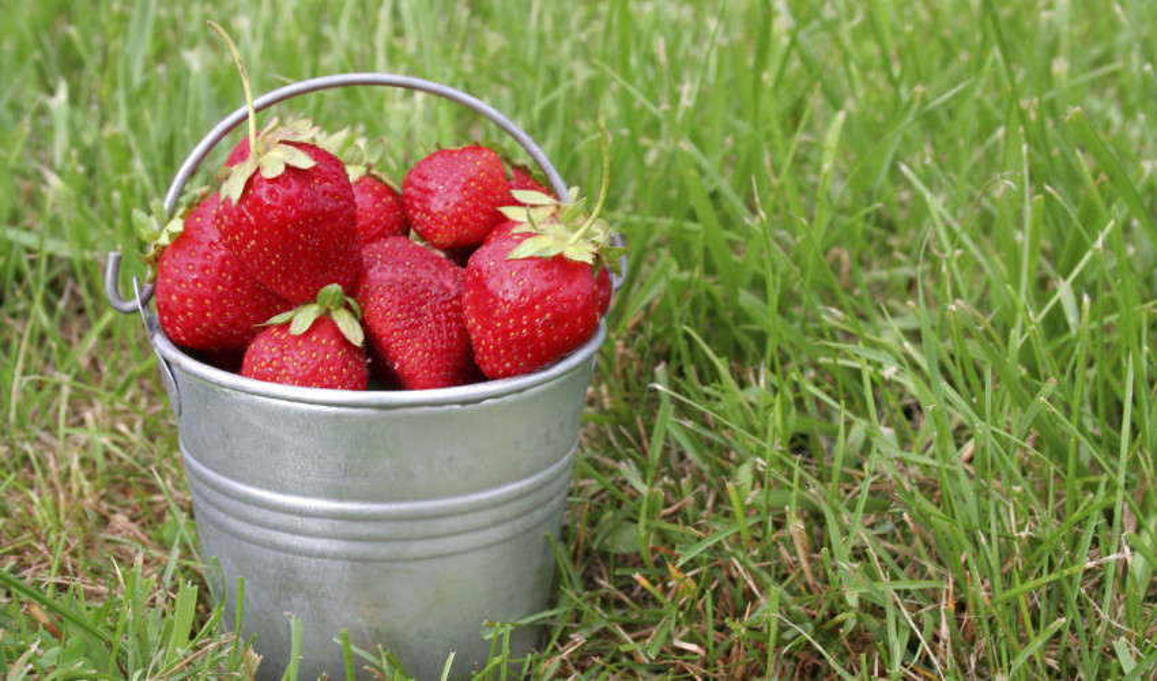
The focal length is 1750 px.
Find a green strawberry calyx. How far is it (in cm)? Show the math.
Position in the image: (267, 140)
Edges: (214, 22), (272, 177)
Apparent size = sqrt((272 - 214)^2 + (177 - 22)^2) = 165 px
Physical size ≈ 3.6 cm
Distance = focal length * physical size / apparent size = 1750 * 3.6 / 165 = 38.2 cm
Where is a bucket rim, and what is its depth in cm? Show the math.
Position in the image: (375, 394)
Edges: (158, 357), (591, 361)
Apparent size = sqrt((591 - 158)^2 + (361 - 357)^2) = 433 px
Physical size ≈ 9.4 cm
Distance = focal length * physical size / apparent size = 1750 * 9.4 / 433 = 38.0 cm
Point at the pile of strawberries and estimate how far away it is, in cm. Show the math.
Position in the image: (376, 263)
Edges: (147, 255), (609, 275)
Apparent size = sqrt((609 - 147)^2 + (275 - 255)^2) = 462 px
Physical size ≈ 10.5 cm
Distance = focal length * physical size / apparent size = 1750 * 10.5 / 462 = 39.8 cm
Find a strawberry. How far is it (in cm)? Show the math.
Position in the image: (291, 209)
Edges: (218, 26), (316, 293)
Apparent size = sqrt((316 - 218)^2 + (293 - 26)^2) = 284 px
Physical size ≈ 6.3 cm
Distance = focal length * physical size / apparent size = 1750 * 6.3 / 284 = 38.8 cm
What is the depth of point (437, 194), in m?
0.424
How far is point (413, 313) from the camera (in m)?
0.403
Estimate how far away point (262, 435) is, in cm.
38.8
